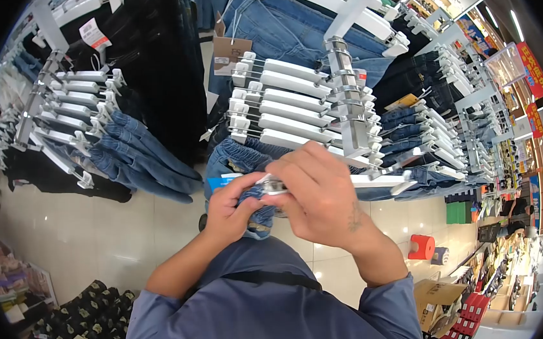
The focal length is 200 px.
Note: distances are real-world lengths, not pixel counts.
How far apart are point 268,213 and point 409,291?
283 mm

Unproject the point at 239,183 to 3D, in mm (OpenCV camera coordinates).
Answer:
(-41, 18, 254)

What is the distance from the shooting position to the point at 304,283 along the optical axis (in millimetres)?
344

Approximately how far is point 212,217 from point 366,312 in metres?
0.30

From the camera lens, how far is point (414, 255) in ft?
5.52

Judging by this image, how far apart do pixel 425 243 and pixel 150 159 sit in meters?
2.44

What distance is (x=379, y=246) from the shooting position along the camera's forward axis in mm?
209

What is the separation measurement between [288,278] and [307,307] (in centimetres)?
9.2

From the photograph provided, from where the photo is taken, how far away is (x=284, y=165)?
0.603 ft

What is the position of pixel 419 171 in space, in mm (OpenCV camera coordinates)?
(424, 0, 445)

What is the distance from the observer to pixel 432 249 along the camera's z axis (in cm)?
153.0

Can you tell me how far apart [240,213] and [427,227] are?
2930 mm

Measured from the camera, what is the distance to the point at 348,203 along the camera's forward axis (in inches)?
6.88

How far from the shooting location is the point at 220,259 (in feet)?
1.25

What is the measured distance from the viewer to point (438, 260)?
1695 millimetres

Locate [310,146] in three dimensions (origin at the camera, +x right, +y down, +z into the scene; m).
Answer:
(0.040, -0.023, 0.198)

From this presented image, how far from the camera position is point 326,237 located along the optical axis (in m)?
0.18
